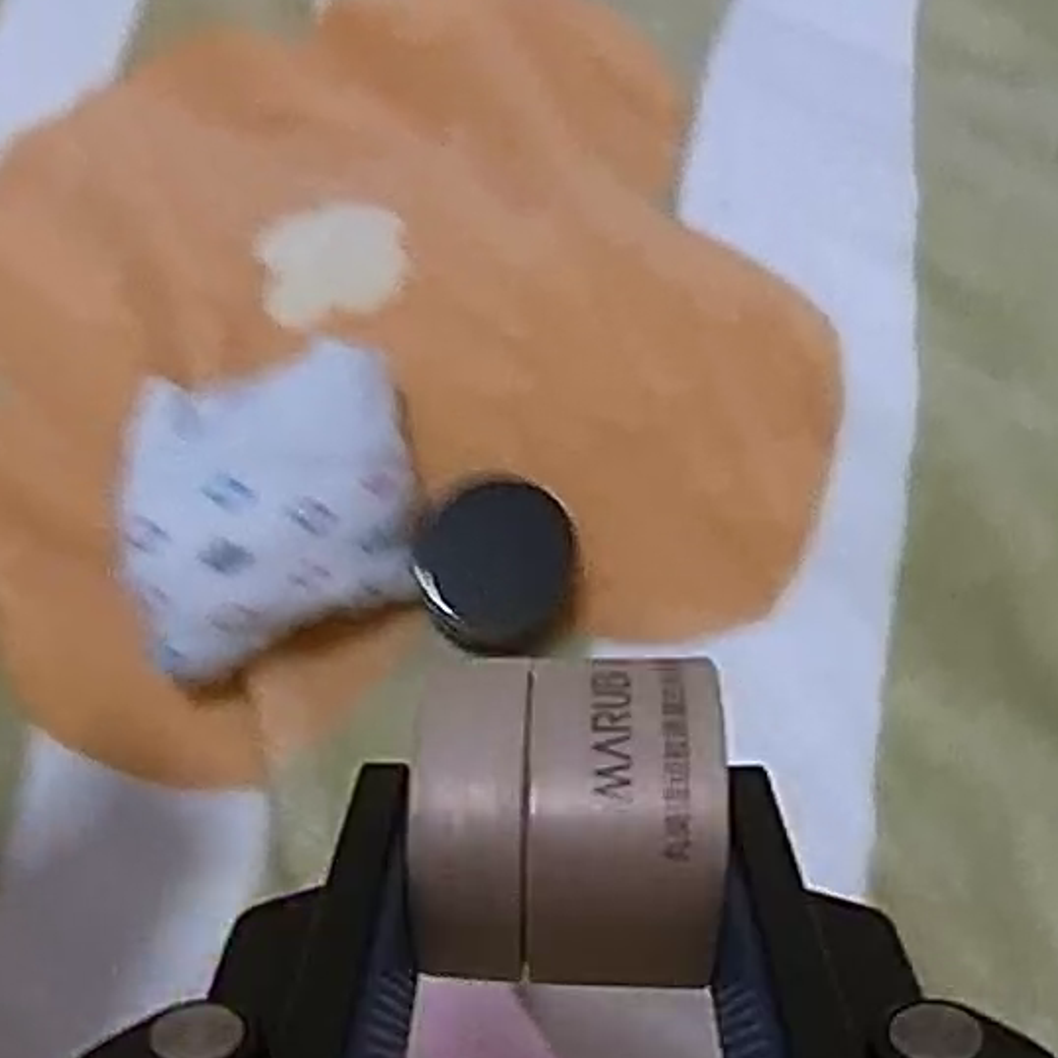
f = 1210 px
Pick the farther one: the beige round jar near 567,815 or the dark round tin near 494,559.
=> the dark round tin
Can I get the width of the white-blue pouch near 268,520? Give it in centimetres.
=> roughly 7 cm
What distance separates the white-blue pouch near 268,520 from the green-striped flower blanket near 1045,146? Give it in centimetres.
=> roughly 26 cm
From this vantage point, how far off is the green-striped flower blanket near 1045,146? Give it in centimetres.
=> roughly 34 cm
